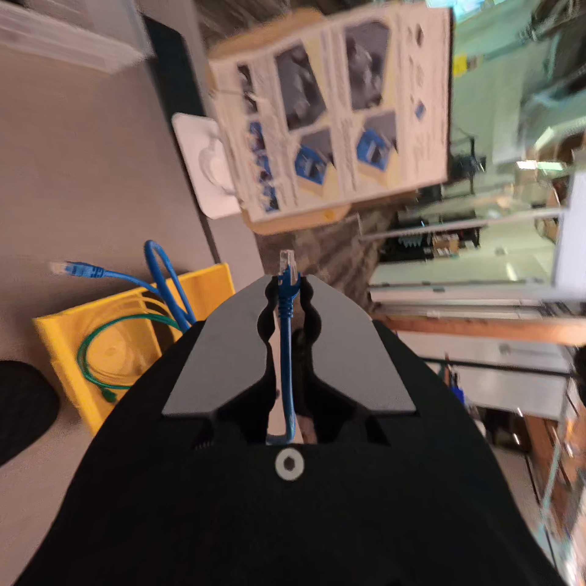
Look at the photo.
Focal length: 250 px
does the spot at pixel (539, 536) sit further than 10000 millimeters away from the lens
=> nope
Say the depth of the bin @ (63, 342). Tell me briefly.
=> The bin @ (63, 342) is at a depth of 34.1 centimeters.
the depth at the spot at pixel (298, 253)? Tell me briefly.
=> Relative to the camera, the spot at pixel (298, 253) sits at a depth of 239.8 centimeters.
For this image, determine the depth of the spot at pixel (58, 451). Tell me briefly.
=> Relative to the camera, the spot at pixel (58, 451) sits at a depth of 37.4 centimeters.
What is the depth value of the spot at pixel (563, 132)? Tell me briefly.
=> The depth of the spot at pixel (563, 132) is 398.0 centimeters.
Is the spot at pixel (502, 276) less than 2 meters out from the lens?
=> nope
